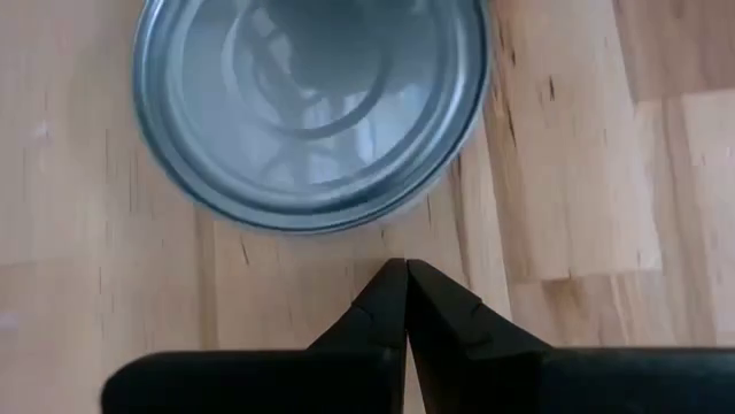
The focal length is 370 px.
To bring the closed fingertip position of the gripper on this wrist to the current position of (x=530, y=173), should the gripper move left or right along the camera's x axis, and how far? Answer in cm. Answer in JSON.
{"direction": "right", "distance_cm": 3.4}

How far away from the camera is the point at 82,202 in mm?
115

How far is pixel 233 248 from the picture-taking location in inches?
4.23

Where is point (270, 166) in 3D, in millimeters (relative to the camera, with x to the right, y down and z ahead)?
(-28, -11, 101)

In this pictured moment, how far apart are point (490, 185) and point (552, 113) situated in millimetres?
28

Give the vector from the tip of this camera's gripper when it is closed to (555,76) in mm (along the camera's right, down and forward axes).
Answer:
(43, -57, 0)

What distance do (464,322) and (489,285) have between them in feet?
0.132

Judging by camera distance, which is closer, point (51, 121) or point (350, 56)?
point (350, 56)

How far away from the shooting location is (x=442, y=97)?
0.328 feet

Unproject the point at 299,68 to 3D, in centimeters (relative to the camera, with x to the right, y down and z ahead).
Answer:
(-2.1, -3.8, 10.1)

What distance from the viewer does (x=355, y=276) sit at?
0.343ft

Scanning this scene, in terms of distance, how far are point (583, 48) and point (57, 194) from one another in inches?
6.64

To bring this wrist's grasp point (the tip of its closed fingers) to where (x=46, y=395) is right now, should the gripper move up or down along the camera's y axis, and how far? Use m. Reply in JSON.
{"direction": "down", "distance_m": 0.037}

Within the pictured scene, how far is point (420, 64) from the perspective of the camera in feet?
0.329

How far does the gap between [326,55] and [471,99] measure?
0.041 metres

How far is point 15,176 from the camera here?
4.70 inches

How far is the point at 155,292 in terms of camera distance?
10.8 centimetres

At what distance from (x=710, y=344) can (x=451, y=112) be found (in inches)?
3.60

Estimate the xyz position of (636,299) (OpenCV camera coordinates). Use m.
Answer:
(0.071, 0.025, 0.100)

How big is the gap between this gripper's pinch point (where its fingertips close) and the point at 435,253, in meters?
0.009

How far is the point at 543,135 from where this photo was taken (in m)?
0.107

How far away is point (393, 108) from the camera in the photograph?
101mm

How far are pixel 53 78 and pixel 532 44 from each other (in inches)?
6.11
